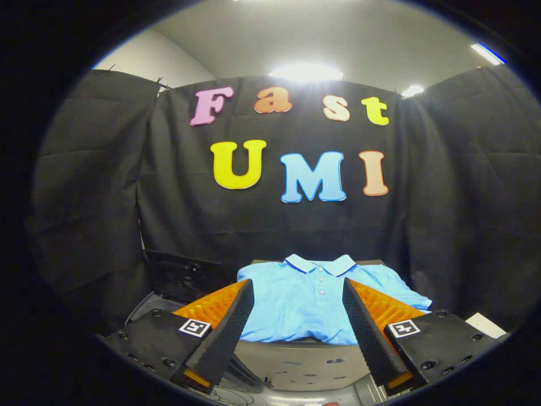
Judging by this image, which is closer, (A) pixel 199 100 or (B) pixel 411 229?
(B) pixel 411 229

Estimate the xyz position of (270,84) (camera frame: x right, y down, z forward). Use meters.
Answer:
(-0.044, -0.923, 1.009)

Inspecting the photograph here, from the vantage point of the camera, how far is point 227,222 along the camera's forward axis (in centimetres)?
102.0

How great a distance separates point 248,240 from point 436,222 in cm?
104.0

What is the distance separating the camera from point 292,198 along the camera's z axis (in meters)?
1.001

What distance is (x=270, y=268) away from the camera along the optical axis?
42.2cm

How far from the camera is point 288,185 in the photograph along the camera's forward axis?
1.002 meters

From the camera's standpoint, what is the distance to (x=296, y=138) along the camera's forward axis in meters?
0.992

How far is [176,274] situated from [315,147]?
0.964m

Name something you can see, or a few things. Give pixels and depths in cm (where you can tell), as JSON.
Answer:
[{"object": "light blue polo shirt", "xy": [298, 301], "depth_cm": 27.9}, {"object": "raised dark lid", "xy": [185, 276], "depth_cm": 50.8}, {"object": "grey panel", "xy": [304, 363]}]

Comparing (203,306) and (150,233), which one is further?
(150,233)

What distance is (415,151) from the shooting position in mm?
824

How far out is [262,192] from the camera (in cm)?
102.0

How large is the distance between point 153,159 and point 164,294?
832 mm

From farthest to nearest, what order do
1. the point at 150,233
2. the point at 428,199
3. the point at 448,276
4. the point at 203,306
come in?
the point at 150,233, the point at 428,199, the point at 448,276, the point at 203,306

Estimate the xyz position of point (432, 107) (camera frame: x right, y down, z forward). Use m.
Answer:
(0.939, -0.709, 0.640)

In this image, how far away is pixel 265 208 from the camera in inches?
40.00

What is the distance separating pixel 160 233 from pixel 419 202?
1.498 m
